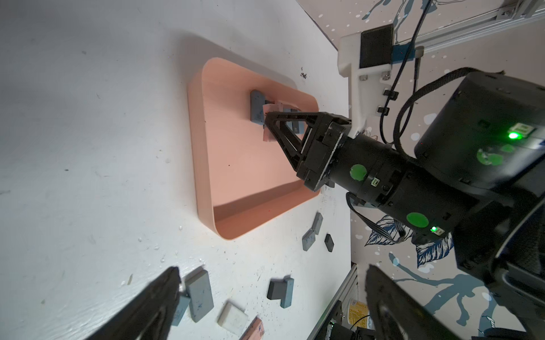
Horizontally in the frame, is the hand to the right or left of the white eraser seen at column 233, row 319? right
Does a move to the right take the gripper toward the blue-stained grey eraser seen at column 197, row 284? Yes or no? no
